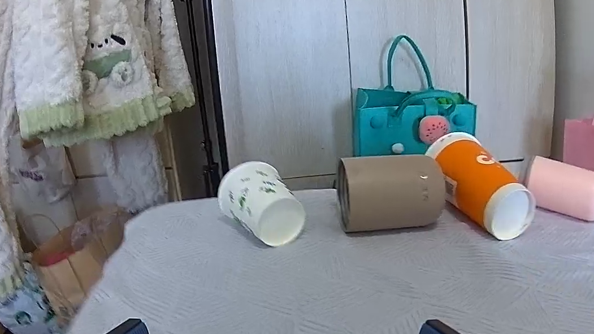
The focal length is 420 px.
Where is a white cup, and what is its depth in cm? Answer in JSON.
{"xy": [253, 192], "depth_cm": 41.0}
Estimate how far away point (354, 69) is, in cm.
103.8
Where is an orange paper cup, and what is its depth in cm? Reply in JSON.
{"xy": [482, 187], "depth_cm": 39.1}
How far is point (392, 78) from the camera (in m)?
1.040
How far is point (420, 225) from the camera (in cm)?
41.5
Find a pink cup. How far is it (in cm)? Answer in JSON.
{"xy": [571, 190], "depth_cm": 40.6}
